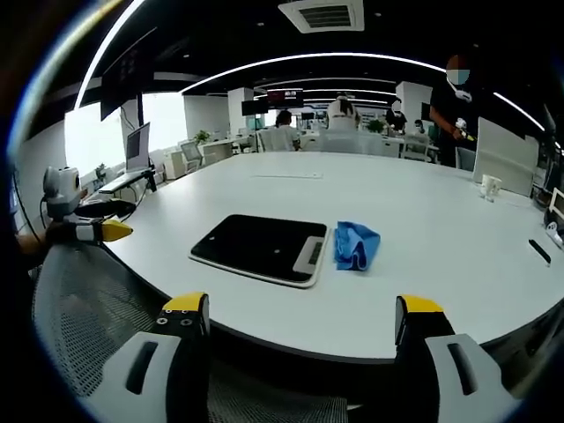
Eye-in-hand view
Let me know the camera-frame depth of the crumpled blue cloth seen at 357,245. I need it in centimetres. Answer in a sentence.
I'd estimate 24.5 centimeters.

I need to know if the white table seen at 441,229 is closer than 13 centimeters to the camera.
No.

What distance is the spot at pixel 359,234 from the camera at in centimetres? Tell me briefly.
29.3 centimeters or so.

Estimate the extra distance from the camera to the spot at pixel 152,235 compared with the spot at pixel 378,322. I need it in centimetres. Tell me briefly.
Around 19.4 centimeters deeper.

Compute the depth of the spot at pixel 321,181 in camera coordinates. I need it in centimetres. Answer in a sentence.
Its depth is about 61.7 centimeters.

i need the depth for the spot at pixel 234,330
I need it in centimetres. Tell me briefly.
About 17.2 centimeters.

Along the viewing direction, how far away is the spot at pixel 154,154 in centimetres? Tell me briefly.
384.5 centimeters or so.

